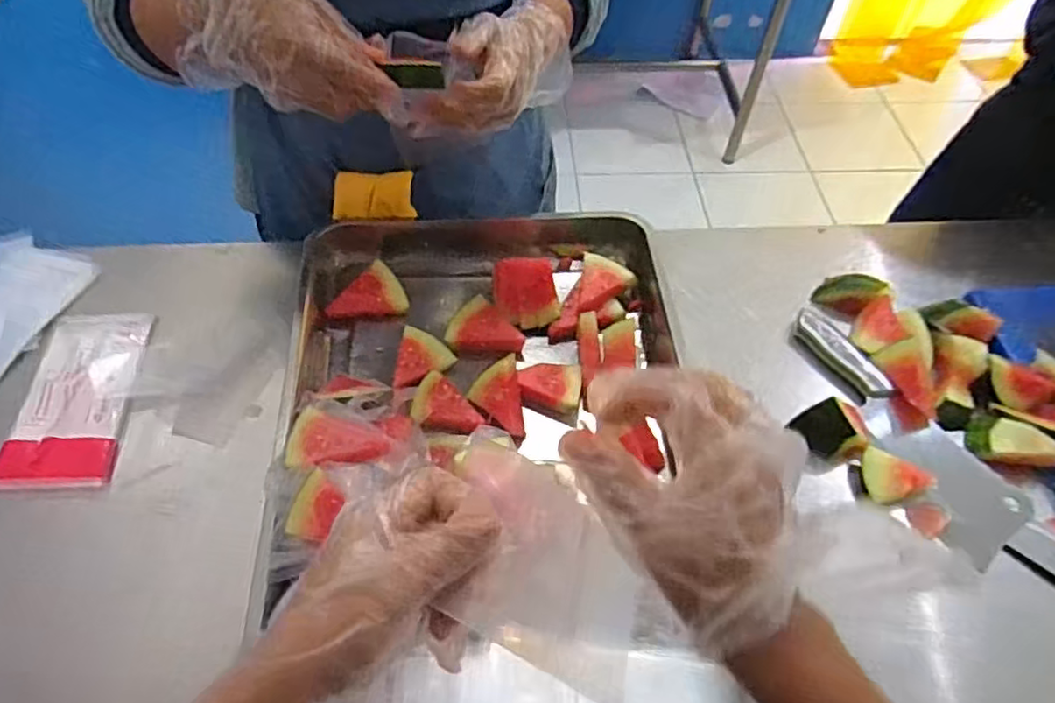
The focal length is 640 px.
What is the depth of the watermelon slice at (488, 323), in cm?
70.2
